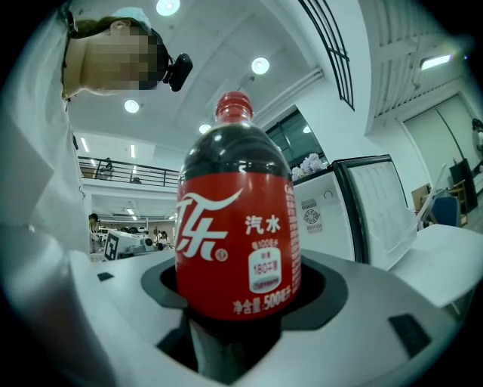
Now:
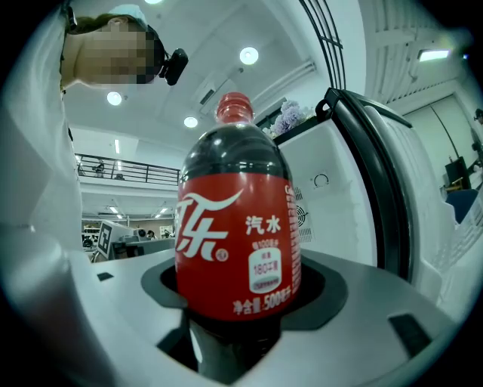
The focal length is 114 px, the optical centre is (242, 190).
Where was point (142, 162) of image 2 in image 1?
[159, 166]
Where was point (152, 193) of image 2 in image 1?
[169, 196]
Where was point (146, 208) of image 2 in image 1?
[161, 210]
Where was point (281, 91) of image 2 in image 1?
[291, 98]
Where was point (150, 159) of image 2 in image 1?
[168, 164]
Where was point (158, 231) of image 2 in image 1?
[171, 232]
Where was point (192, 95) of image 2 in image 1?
[206, 104]
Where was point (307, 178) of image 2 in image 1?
[319, 192]
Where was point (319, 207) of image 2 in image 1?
[326, 210]
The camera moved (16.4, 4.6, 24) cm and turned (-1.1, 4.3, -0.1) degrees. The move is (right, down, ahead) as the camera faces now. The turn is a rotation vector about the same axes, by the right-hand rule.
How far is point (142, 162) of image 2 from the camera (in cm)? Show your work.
Same point in image 1: (159, 166)
Lens distortion: too large to triangulate
Estimated depth ≈ 342.2 cm
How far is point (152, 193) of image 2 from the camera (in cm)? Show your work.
Same point in image 1: (169, 196)
Lens distortion: too large to triangulate
Estimated depth ≈ 345.4 cm
